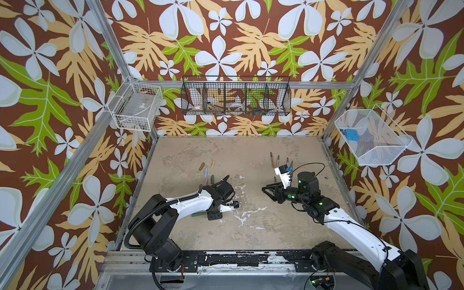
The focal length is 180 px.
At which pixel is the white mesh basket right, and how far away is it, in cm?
(371, 135), 84.8 cm
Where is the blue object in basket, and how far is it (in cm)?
(351, 134), 87.1 cm
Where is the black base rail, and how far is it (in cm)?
(205, 261), 76.3 cm
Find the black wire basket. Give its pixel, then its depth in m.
(236, 96), 1.008 m
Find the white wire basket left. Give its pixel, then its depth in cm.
(137, 106), 87.3 cm
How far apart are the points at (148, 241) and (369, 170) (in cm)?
99.0
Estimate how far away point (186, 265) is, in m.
0.745
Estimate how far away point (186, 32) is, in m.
0.769
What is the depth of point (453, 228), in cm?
52.5
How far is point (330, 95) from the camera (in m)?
1.020
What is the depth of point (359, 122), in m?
0.937
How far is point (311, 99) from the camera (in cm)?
104.1
